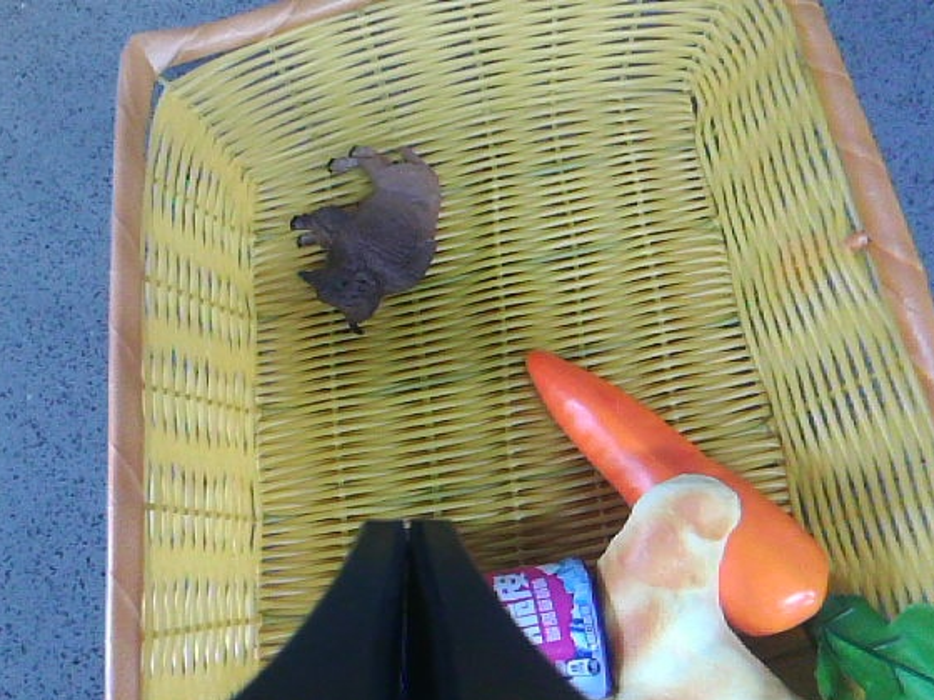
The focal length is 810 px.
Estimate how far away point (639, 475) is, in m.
0.30
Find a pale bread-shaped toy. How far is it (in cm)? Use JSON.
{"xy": [713, 640], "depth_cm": 27.0}
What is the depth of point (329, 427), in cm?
35.7
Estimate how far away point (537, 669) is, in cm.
7.7
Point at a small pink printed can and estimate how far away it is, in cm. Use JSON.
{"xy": [554, 619], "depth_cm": 28.3}
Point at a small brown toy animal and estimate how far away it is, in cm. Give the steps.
Pixel: (376, 234)
Edge pixels: (309, 284), (431, 168)
Span in the image = sqrt((431 - 309)**2 + (284 - 168)**2) = 168 px
Real span ~ 7.7 cm
Distance = focal length * real span / span in the image = 810 * 7.7 / 168 = 37.1 cm
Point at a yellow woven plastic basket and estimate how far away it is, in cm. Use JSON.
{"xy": [197, 419], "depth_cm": 32.4}
